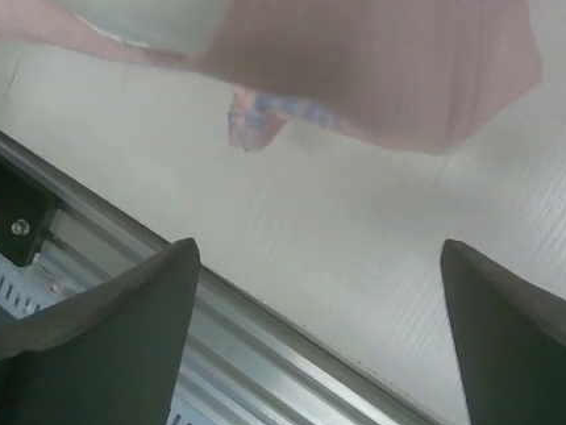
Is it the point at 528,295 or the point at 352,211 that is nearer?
the point at 528,295

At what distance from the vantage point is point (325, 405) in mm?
364

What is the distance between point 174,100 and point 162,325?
28.8 cm

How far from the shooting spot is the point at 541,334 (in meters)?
0.080

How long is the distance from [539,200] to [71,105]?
354 millimetres

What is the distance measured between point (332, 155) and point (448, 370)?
164 mm

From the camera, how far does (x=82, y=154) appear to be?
41.4cm

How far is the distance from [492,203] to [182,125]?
22.7 centimetres

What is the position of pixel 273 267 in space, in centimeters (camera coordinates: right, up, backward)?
(-0.7, -3.9, -36.9)

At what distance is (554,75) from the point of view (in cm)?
29.0

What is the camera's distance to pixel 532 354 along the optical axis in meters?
0.083

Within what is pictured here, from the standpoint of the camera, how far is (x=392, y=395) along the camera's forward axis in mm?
349

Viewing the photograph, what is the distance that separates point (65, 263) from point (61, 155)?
9.0 centimetres

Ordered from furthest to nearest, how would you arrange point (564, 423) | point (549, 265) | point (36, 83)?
point (36, 83) > point (549, 265) > point (564, 423)

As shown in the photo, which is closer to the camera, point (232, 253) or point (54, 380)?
point (54, 380)

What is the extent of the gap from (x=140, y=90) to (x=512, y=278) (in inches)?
13.39

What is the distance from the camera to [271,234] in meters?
0.367

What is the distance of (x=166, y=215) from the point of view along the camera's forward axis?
1.292 ft

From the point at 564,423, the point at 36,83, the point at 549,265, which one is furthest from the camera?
the point at 36,83

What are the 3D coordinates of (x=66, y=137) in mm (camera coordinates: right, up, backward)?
(-174, 61, -418)

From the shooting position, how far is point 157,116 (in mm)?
387

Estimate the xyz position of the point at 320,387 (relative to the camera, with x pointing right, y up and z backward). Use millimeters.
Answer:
(27, -124, -364)
